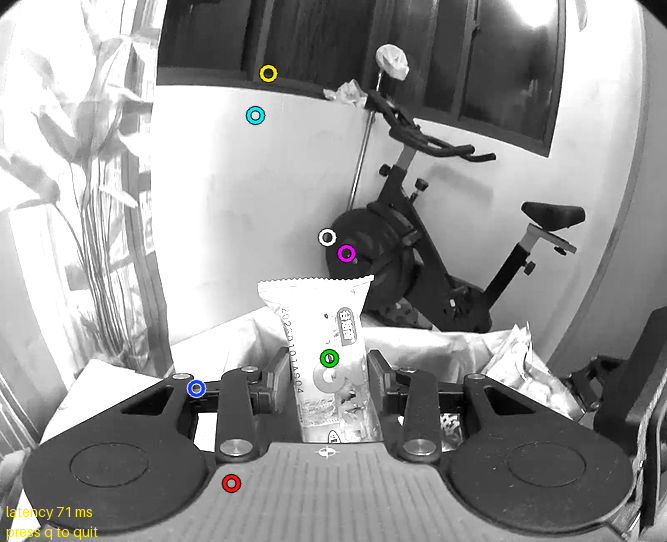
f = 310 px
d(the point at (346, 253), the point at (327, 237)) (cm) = 19.7
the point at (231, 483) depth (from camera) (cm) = 4.8
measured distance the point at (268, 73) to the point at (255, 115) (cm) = 26.8
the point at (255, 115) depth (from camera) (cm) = 101.5
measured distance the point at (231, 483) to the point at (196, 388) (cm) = 4.9
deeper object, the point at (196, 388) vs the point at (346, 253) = point at (346, 253)
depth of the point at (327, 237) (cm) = 159.3
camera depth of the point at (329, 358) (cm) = 13.6
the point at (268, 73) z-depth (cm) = 108.2
